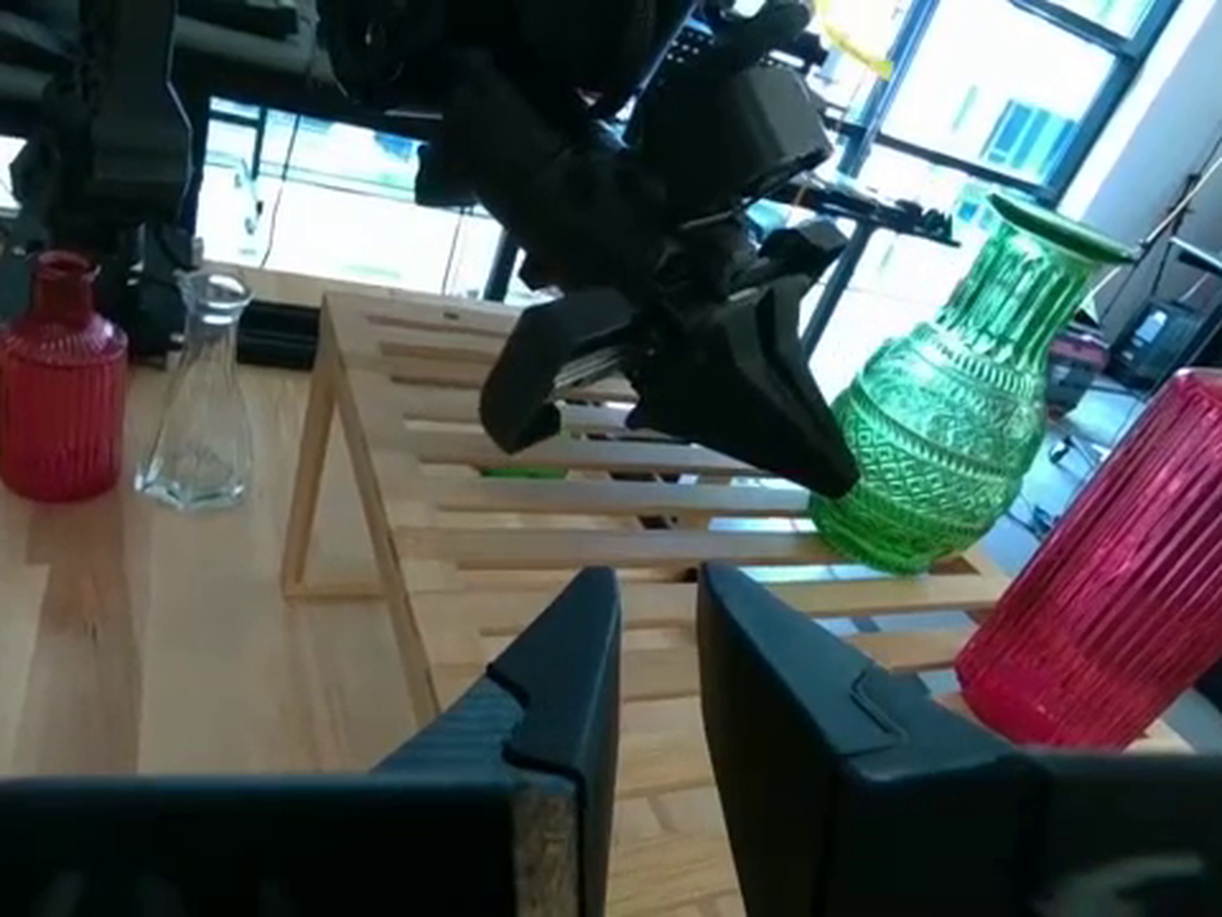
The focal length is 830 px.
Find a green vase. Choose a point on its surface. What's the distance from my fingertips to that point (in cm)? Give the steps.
Where the fingertips would meet: pixel (660, 600), depth ≈ 10.9 cm
Green vase: pixel (940, 406), depth ≈ 27.6 cm
Forward = object depth − fingertip depth = 27.6 − 10.9 = 16.7 cm
Right of the fingertips ≈ 11.0 cm
Down from the fingertips ≈ -3.6 cm
Total distance = √(forward² + right² + down²) = √(16.7² + 11.0² + (-3.6)²) = 20.3 cm
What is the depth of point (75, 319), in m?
0.414
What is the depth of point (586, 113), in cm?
29.8
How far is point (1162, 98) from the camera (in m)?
4.010
